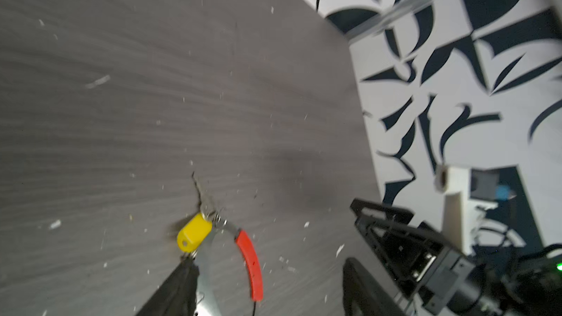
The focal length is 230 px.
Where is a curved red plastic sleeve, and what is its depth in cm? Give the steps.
Location: (243, 242)
Opposite edges: (241, 230), (261, 300)
Span in pixels = √((261 − 241)² + (300 − 230)²) = 73 px
True span ≈ 8.5 cm
Distance from the camera = focal length × true span / span in pixels = 230 × 8.5 / 73 = 26.8 cm
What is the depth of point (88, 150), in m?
0.200
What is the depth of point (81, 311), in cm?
17.4
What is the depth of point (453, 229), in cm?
25.6
